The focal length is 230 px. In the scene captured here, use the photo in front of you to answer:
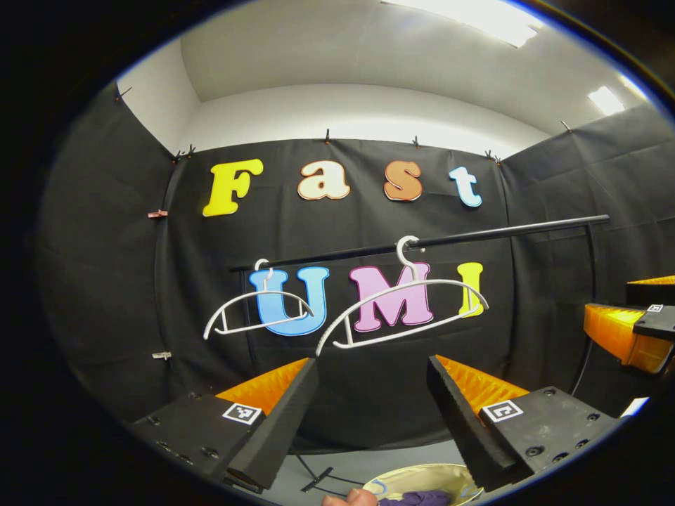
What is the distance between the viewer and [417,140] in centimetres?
122.1

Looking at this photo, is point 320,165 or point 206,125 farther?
point 206,125

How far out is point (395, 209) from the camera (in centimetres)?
99.0

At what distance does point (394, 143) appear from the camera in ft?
3.541

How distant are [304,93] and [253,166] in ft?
3.779

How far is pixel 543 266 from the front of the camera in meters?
0.760

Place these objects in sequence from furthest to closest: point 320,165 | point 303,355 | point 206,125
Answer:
point 206,125 > point 320,165 > point 303,355

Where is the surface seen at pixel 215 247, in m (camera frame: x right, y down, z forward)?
(-0.540, -0.026, 0.886)

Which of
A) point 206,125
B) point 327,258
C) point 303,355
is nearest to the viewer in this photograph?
point 327,258

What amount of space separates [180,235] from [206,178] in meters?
0.341

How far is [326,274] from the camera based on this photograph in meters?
0.905

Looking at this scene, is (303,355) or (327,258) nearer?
(327,258)

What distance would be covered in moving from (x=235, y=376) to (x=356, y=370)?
0.568 meters

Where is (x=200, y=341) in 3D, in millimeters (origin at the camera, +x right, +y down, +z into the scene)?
(-646, 452, 818)

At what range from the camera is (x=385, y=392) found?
79.6 cm

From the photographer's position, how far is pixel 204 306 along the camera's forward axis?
847mm

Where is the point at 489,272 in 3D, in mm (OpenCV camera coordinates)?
(759, 114, 944)

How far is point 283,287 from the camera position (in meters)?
0.885

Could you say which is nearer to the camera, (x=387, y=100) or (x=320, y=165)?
(x=320, y=165)

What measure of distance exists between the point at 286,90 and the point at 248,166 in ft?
4.094

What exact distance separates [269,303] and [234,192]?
0.590 m

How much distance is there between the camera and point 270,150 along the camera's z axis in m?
1.002

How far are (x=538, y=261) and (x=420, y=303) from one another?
2.265 ft
